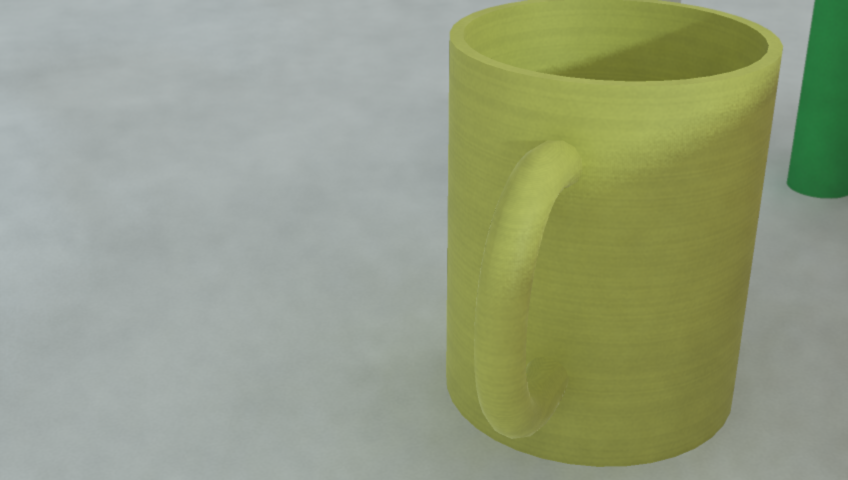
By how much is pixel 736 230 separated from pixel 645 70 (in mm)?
60

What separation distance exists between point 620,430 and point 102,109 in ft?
1.006

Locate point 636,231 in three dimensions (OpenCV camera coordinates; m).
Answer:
(0.043, -0.002, 0.227)

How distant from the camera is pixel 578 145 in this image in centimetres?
22.1

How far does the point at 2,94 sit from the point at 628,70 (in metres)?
0.320

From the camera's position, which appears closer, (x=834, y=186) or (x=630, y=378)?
(x=630, y=378)

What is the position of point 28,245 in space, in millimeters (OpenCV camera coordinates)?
(-127, 2, 356)

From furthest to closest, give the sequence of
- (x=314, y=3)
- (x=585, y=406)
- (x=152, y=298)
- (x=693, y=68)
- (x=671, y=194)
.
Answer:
(x=314, y=3) > (x=152, y=298) > (x=693, y=68) > (x=585, y=406) > (x=671, y=194)

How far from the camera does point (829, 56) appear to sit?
0.370 meters

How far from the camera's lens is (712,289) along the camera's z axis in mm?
240

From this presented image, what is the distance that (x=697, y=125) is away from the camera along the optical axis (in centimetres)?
21.9

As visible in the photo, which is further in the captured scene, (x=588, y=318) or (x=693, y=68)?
(x=693, y=68)

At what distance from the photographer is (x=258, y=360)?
0.294 meters

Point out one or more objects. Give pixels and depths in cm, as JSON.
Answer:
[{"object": "mug", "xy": [612, 227], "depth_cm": 22.7}]

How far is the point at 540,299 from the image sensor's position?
239 millimetres

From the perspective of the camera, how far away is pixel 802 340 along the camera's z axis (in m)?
0.303

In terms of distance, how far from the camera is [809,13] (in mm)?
622

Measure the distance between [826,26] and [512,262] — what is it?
0.714 ft
